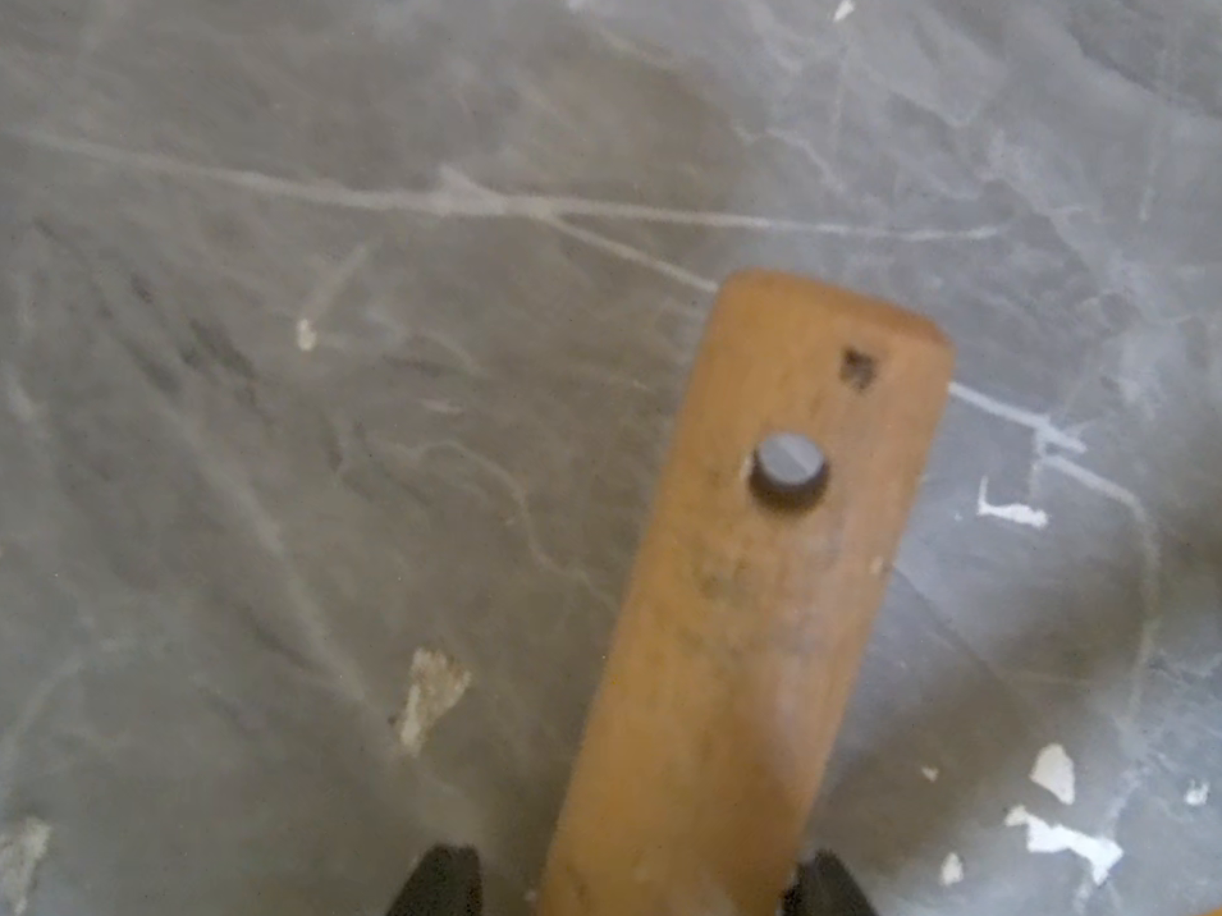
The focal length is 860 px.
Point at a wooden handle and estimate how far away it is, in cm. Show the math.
Pixel: (759, 575)
Endpoints: (598, 693), (824, 766)
Size in the image = √((824 − 598)² + (766 − 693)²) = 237 px
Real size ≈ 2.2 cm
Distance = focal length × real size / size in the image = 860 × 2.2 / 237 = 8.0 cm
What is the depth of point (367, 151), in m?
0.096
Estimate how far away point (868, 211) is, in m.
0.116
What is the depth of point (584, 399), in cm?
10.5
